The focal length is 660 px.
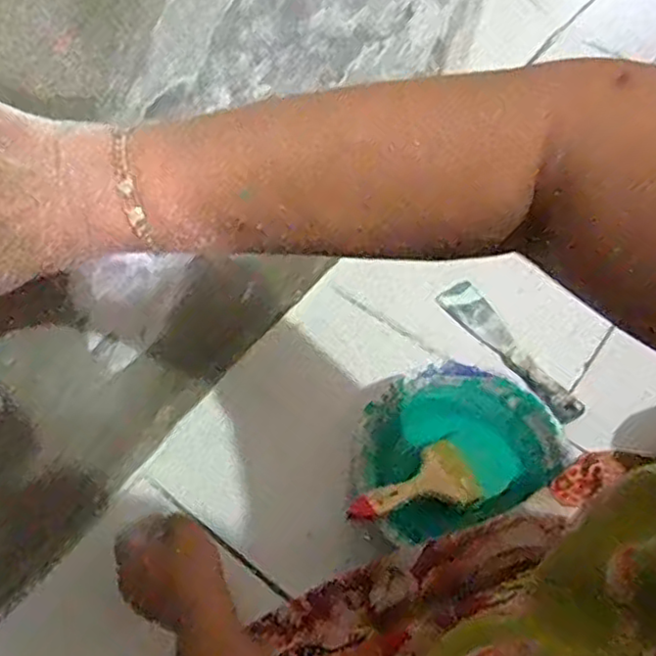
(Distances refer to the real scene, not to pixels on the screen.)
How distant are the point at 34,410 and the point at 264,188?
287 mm

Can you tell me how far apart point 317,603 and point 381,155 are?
40.4 centimetres

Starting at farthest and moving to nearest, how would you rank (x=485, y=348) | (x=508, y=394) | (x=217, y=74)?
(x=485, y=348) → (x=508, y=394) → (x=217, y=74)

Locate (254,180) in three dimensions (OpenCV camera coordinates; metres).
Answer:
(-0.031, -0.063, 0.281)

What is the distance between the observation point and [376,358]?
758mm

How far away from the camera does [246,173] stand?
280mm

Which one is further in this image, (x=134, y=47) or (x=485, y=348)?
(x=485, y=348)

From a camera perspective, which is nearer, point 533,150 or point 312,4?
point 533,150

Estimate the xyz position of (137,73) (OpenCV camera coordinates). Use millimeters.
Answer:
(-107, -143, 373)

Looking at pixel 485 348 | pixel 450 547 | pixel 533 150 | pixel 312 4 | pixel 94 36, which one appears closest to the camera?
pixel 533 150

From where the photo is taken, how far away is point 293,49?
0.49 meters

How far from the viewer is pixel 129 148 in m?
0.28

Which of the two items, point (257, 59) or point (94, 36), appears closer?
point (94, 36)

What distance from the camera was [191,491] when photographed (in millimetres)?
666

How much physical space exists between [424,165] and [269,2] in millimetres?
229

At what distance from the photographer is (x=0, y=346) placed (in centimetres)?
40.5

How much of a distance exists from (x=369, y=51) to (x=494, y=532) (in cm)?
44.2

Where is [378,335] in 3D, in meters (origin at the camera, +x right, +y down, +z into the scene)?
(0.058, 0.008, 0.765)

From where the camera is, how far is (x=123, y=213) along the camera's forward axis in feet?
0.94

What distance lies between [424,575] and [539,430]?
19.5cm

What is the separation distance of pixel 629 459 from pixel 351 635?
34.9cm

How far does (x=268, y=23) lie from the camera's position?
445 mm

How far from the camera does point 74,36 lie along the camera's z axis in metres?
0.33
